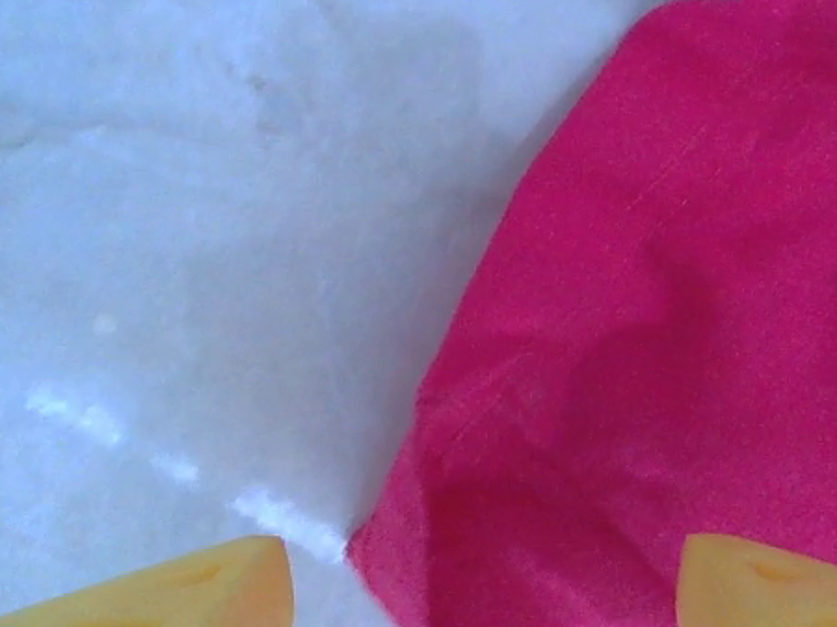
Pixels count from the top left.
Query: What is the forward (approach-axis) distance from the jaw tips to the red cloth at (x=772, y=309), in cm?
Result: 3.8 cm.
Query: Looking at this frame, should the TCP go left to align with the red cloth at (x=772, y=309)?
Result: No
